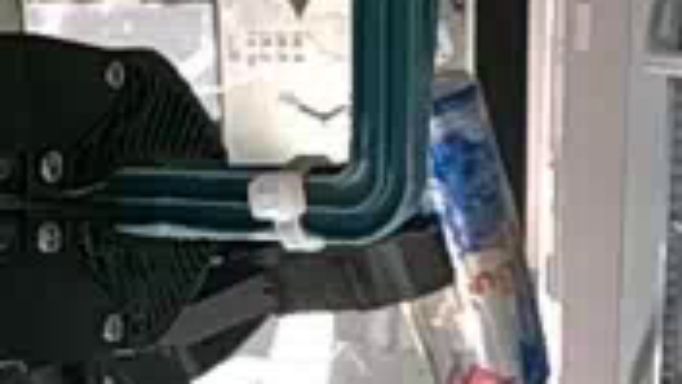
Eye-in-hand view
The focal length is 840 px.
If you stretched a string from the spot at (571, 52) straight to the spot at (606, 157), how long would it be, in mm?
85 mm
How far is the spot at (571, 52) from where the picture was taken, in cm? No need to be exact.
61 cm
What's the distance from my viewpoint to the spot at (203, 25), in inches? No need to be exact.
30 in
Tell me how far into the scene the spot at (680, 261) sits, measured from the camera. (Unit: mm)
634 mm
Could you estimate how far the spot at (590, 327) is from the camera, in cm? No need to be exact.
65 cm
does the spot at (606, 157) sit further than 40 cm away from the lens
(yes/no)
yes
